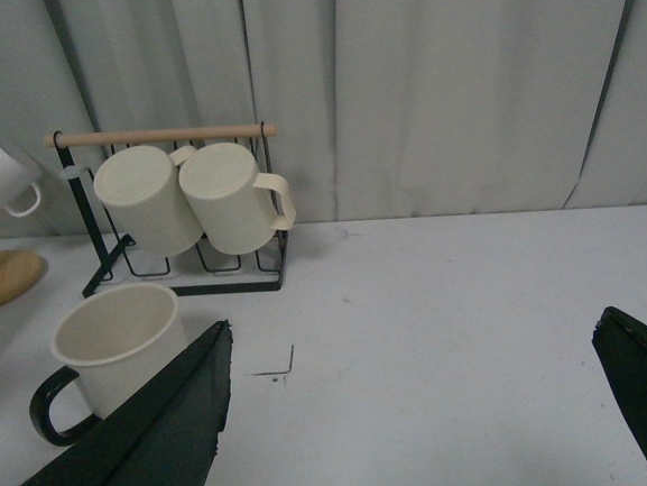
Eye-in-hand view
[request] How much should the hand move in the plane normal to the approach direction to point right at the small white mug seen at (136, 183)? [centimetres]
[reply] 21.3 centimeters to the left, 10.3 centimeters down
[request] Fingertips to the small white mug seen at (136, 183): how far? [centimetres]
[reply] 37.7 centimeters
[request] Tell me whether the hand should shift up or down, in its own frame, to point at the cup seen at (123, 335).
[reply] down
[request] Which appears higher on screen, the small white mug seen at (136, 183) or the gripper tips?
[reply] the small white mug seen at (136, 183)
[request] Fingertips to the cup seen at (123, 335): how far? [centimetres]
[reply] 37.0 centimeters
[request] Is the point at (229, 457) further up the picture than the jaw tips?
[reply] no
